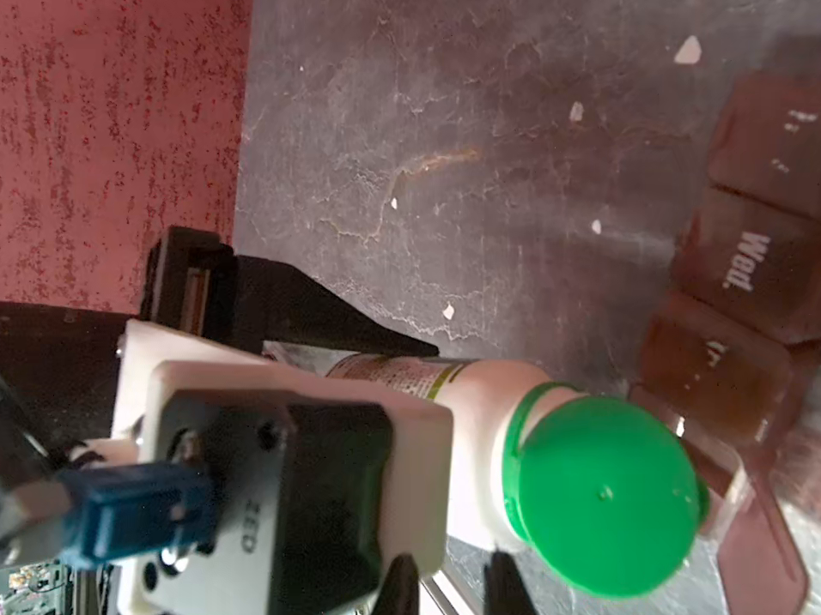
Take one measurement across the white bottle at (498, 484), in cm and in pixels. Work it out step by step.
True size ≈ 4.8 cm
Edge pixels: (474, 545), (544, 372)
Size in pixels = sqrt((544 - 474)^2 + (545 - 372)^2) = 187 px
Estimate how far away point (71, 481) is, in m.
0.076
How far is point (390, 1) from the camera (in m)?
0.351
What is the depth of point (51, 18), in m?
0.548
